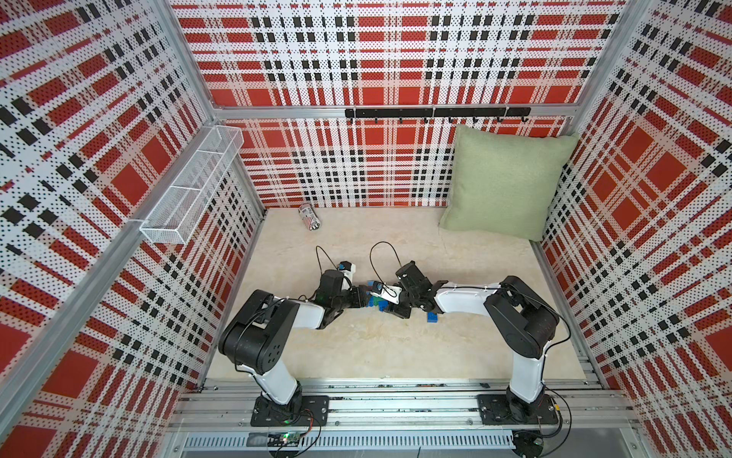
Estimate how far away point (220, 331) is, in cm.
94.0
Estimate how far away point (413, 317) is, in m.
0.93
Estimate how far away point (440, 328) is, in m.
0.90
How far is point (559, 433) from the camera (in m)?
0.71
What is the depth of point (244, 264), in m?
1.12
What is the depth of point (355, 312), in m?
0.93
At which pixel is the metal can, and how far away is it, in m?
(312, 221), 1.157 m
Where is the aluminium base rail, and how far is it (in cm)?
(365, 419), 74.2 cm
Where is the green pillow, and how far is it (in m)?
(496, 175), 0.986 m
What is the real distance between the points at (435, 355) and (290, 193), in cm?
87.0
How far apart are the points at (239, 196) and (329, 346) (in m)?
0.69
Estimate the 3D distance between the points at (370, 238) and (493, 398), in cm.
67.2
